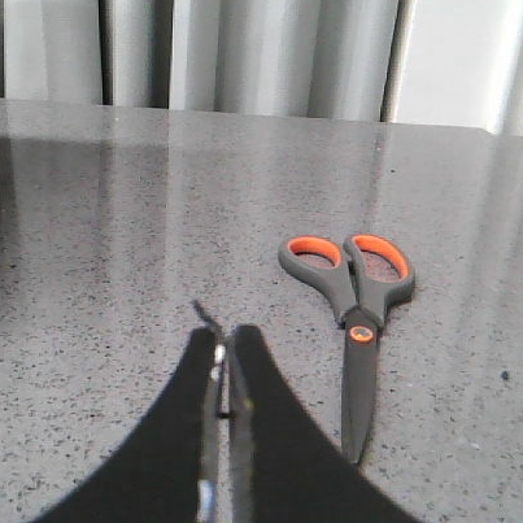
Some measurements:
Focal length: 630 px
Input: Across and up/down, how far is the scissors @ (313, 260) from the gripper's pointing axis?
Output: 5.4 centimetres right / 10.1 centimetres down
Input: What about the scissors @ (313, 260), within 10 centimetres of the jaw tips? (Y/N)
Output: N
